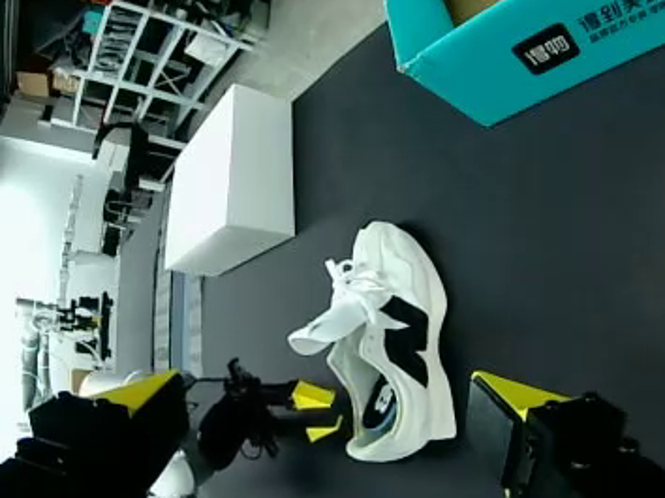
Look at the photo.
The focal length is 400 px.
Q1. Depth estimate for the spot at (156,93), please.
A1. 3.70 m

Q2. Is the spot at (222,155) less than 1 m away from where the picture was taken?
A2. yes

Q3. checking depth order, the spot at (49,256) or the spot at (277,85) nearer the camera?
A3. the spot at (277,85)

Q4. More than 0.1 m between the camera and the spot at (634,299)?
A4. yes

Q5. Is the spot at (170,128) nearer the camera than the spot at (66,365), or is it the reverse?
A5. the spot at (66,365)

